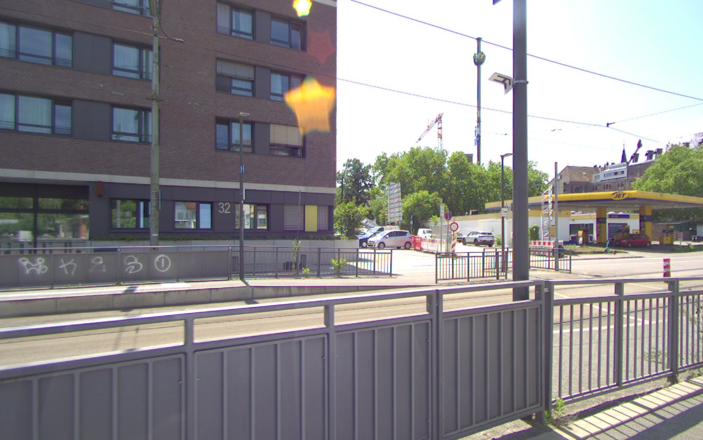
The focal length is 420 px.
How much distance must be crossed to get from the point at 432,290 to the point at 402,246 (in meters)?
23.0

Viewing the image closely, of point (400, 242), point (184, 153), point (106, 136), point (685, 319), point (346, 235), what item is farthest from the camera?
point (400, 242)

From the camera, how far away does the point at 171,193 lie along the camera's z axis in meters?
20.5

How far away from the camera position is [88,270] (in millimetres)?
10679

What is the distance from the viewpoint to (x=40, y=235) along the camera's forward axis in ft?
64.6

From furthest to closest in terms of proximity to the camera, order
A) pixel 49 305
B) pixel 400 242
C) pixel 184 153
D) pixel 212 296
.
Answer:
pixel 400 242 > pixel 184 153 > pixel 212 296 > pixel 49 305

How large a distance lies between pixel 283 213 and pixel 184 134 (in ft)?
20.6

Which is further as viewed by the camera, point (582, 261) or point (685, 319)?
point (582, 261)

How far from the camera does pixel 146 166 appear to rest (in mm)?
19931

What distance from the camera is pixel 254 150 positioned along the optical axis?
73.9ft

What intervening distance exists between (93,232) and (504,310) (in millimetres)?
18030

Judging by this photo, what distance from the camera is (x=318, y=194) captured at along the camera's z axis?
24380 mm

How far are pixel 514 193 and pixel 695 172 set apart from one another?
9754cm

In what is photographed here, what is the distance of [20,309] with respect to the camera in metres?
8.16

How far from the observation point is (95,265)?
10.7 meters

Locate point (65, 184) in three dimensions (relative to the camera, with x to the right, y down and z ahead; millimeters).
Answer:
(-13658, -1606, 20195)

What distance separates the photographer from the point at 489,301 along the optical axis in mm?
9397

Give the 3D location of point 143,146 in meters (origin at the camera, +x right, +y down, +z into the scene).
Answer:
(-9.79, -3.30, 19.92)

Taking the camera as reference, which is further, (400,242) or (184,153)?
(400,242)

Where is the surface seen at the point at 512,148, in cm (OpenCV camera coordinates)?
(114, -49, 300)

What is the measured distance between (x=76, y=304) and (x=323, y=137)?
17449 mm

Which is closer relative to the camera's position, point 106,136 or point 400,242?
point 106,136

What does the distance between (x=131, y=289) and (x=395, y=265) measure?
1220 cm
